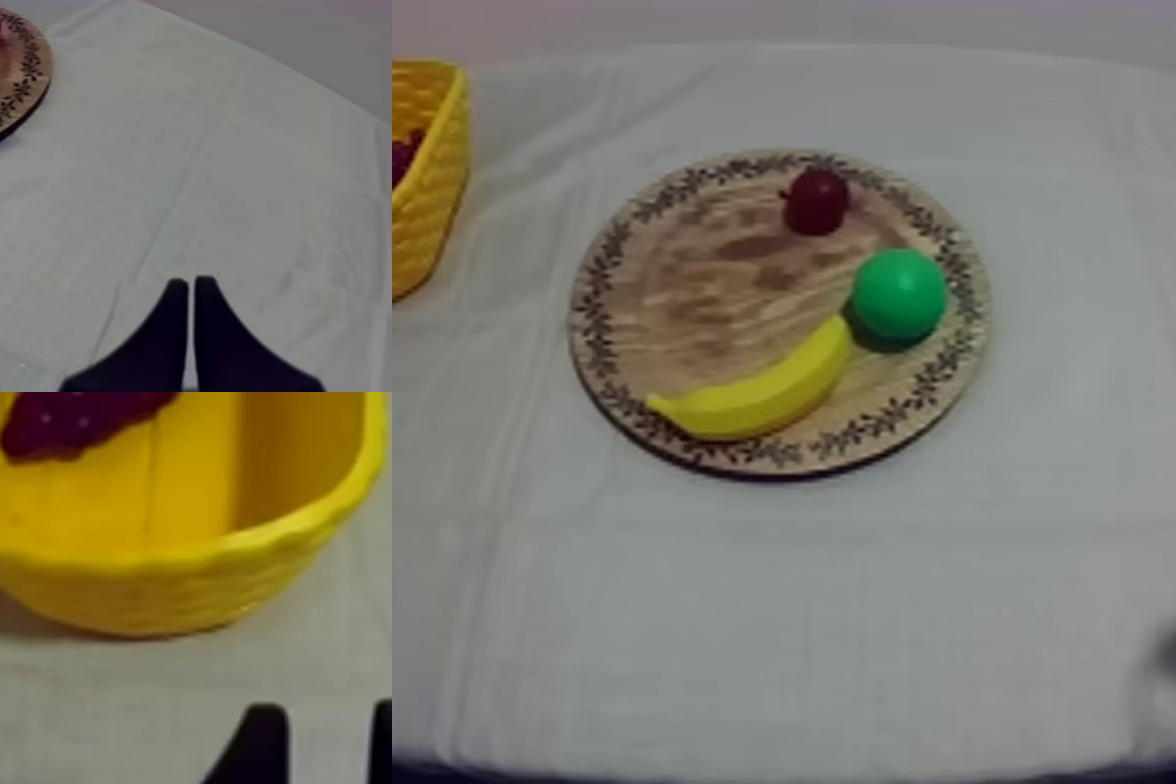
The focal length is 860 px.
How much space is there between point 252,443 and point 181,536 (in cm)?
6.3

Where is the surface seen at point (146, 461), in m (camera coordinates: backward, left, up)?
(-0.425, 0.025, 0.063)

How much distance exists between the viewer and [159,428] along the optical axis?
43.2 centimetres

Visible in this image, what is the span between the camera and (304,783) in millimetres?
359

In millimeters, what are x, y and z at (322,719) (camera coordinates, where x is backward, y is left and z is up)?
(-372, -55, -58)

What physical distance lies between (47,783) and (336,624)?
0.150m

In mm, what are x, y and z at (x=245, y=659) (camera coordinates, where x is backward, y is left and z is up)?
(-385, -22, -32)

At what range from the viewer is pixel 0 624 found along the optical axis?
39.2 cm

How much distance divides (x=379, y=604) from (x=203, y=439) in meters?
0.123

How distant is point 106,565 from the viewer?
277mm

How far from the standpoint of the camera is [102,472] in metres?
0.423

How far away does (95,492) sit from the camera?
0.419 meters

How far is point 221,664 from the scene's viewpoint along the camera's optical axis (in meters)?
0.384

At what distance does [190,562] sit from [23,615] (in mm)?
141

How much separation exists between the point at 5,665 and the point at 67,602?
0.254ft

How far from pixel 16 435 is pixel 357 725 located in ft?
0.687

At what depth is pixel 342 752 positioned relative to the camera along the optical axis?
36.5 cm

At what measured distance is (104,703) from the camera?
0.377m
